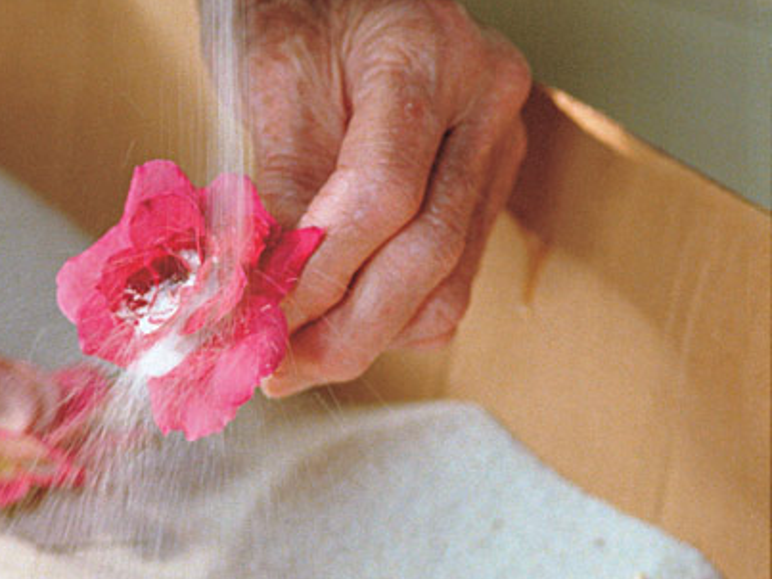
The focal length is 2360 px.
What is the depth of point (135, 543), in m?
0.816
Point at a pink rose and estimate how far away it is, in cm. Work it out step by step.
Position in the image: (188, 294)
Edge pixels: (184, 175), (186, 436)
Apparent span = √((186 − 184)² + (436 − 175)²) = 261 px
Physical span ≈ 8.5 cm
Depth = focal length × physical span ÷ apparent span = 2360 × 8.5 ÷ 261 = 76.9 cm
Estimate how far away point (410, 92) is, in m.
0.872
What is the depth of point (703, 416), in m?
0.895
